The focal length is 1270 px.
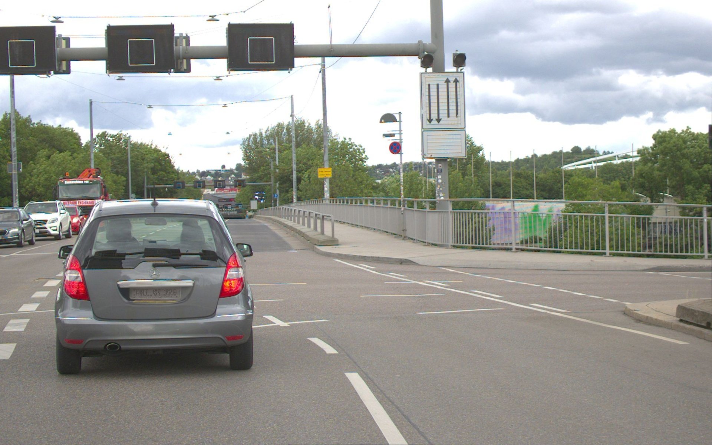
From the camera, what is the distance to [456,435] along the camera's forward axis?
838 cm

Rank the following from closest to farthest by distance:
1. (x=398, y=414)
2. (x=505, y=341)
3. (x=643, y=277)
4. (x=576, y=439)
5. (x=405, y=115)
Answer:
1. (x=576, y=439)
2. (x=398, y=414)
3. (x=505, y=341)
4. (x=643, y=277)
5. (x=405, y=115)

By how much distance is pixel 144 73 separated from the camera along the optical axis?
35.5 meters

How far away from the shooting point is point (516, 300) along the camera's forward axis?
779 inches

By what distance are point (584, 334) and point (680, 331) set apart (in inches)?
47.7

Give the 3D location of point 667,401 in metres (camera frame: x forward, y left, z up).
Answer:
(9.82, -2.43, -1.41)

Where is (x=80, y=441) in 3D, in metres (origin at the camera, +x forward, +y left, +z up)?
(8.30, 1.79, -1.45)

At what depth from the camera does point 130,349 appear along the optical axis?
34.2ft

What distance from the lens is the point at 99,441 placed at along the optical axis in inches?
330

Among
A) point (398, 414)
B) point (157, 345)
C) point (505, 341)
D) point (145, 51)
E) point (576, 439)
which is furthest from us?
point (145, 51)

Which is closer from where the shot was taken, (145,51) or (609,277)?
(609,277)

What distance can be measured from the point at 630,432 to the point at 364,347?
5.23 meters

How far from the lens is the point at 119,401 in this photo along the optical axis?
9.90 metres

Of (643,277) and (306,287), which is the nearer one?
(306,287)

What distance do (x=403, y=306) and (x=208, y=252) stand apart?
784 centimetres

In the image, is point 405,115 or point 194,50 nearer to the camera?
point 194,50

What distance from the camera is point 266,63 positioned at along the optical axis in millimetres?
34756

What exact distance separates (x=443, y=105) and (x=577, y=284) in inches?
515

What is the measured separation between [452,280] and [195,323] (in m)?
14.6

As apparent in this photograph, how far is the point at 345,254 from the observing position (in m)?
33.6

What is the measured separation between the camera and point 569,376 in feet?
36.6

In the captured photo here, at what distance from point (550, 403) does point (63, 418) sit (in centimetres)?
363

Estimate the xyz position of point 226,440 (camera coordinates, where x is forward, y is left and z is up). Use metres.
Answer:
(8.24, 0.83, -1.43)
